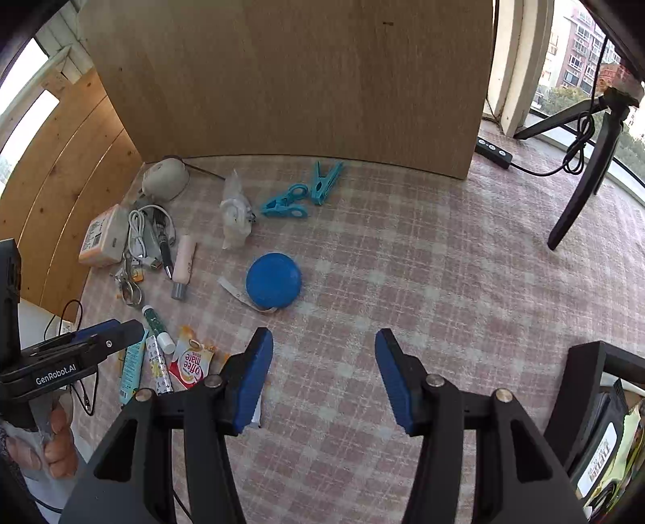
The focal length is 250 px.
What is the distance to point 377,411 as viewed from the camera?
0.166 metres

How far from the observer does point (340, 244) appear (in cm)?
22.1

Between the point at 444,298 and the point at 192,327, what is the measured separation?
9.47 inches

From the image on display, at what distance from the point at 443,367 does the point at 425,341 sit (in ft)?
0.085

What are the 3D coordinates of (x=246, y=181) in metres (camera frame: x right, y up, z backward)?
(-0.093, 0.106, -0.276)

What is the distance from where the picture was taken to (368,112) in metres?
0.189

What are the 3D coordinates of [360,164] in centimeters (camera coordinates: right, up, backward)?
(3.9, 11.1, -24.7)

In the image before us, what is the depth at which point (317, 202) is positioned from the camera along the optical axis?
0.236m

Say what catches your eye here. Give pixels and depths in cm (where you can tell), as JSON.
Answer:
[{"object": "black container", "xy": [589, 383]}, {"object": "tripod", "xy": [600, 158]}, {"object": "wooden board", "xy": [290, 81], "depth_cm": 18.2}, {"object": "blue round tape measure", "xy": [273, 280], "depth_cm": 20.4}]

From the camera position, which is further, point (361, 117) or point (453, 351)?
point (361, 117)

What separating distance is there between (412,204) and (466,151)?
3.00 inches

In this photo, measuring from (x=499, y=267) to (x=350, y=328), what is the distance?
145mm

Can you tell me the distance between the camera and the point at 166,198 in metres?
0.295

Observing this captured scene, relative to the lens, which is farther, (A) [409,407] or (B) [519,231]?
(B) [519,231]

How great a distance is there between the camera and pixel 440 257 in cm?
19.6

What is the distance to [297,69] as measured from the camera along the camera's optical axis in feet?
0.554

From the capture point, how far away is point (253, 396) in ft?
0.267

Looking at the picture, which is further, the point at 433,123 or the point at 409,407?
the point at 433,123
